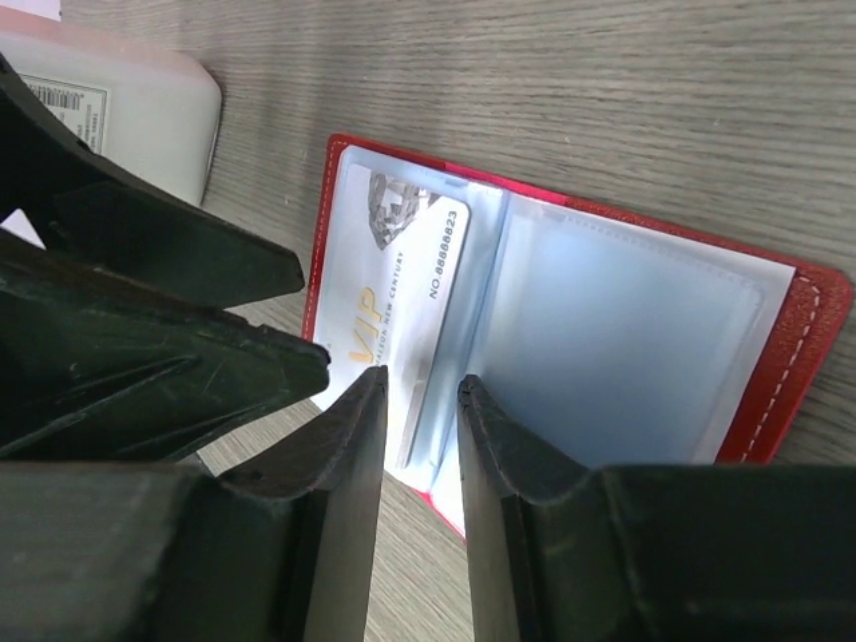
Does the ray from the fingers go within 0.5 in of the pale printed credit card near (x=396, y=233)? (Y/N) N
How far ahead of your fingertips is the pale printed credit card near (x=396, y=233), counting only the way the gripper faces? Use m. 0.038 m
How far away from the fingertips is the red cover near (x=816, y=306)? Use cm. 9.4 cm
